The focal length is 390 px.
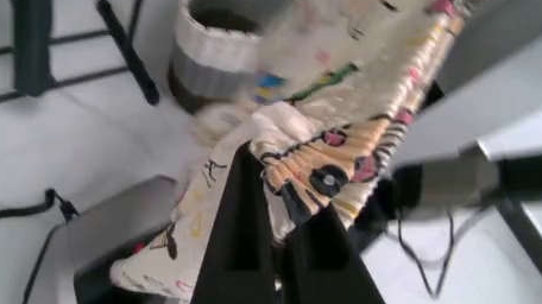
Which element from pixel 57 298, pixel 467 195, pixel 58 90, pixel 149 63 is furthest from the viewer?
pixel 149 63

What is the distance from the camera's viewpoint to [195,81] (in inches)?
39.09

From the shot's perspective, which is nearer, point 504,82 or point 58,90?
point 504,82

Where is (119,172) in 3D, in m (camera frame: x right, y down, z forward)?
(-0.417, 0.057, 1.021)

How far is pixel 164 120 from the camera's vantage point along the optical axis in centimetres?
115.1

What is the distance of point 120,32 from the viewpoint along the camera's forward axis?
3.833ft

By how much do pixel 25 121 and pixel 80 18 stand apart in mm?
394

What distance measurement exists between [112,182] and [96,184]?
1.60 inches

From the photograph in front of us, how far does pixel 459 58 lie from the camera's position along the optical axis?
1628mm

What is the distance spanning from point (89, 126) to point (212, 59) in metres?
0.418

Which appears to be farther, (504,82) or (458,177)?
(504,82)

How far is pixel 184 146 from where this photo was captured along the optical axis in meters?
1.149

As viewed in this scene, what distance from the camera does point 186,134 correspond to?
3.804 ft

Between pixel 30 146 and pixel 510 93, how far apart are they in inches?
44.72

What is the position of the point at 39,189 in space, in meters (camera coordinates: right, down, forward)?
(-0.579, 0.094, 0.906)

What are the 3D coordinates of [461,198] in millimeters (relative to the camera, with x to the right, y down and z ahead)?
(246, 61, 523)

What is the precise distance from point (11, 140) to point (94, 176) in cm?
22.4

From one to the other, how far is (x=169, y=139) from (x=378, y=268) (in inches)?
31.28

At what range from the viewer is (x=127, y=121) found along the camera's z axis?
3.584 ft

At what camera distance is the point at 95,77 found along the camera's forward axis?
1.095 metres

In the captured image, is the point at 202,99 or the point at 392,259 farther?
the point at 392,259

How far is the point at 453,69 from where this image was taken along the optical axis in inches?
65.49

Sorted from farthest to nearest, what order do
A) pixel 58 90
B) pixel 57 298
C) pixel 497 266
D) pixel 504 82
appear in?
pixel 497 266, pixel 58 90, pixel 504 82, pixel 57 298
